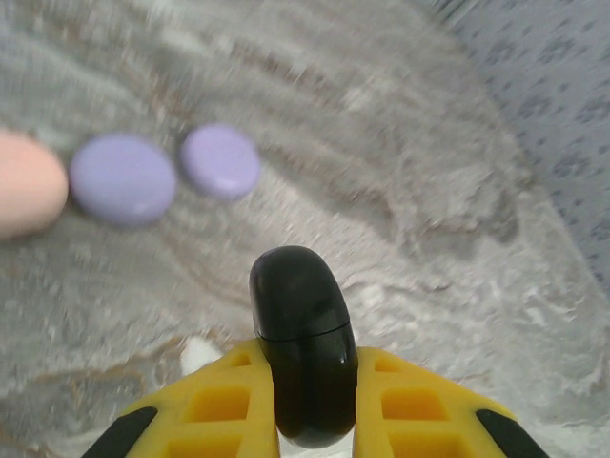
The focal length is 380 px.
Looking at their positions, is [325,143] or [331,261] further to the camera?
[325,143]

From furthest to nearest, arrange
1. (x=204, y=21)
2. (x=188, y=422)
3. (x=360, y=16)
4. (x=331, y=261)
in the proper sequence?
(x=360, y=16) → (x=204, y=21) → (x=331, y=261) → (x=188, y=422)

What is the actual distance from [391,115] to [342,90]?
66 mm

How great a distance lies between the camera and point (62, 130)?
195 mm

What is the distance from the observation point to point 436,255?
1.111ft

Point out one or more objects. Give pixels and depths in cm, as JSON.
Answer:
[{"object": "small white fleck", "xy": [196, 353], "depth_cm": 18.7}]

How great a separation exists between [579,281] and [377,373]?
55.5 centimetres

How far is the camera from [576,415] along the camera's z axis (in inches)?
14.12

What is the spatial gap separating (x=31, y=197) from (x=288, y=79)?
22.5 centimetres

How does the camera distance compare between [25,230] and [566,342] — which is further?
[566,342]

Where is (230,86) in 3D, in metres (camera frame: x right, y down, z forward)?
(-0.060, -0.107, 0.280)

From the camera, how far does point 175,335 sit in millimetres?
185

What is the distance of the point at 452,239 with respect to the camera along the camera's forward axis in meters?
0.36

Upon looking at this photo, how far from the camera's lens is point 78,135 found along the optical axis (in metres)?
0.20

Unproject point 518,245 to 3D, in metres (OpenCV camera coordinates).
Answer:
(0.247, 0.019, 0.440)

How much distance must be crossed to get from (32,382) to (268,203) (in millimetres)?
156

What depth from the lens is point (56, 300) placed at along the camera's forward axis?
163 mm

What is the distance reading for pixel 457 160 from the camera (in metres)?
0.44
